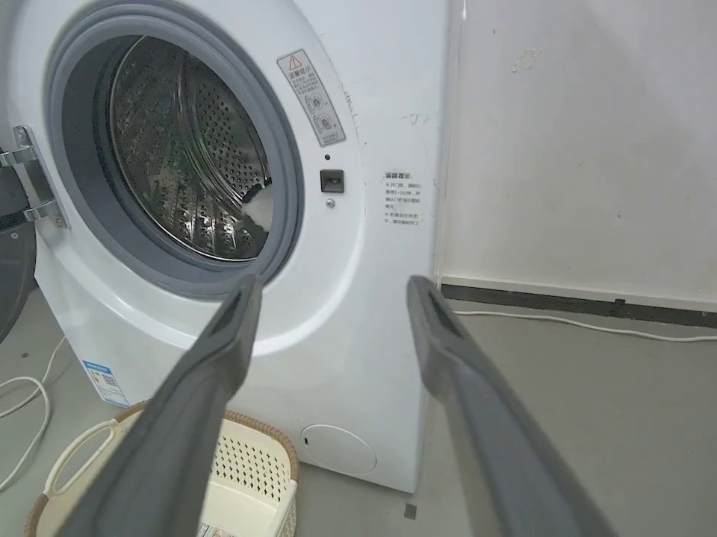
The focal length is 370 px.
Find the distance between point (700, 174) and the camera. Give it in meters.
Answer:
roughly 0.705 m
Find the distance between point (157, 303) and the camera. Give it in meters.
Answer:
roughly 0.505 m
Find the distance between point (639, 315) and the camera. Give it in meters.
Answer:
roughly 0.856 m
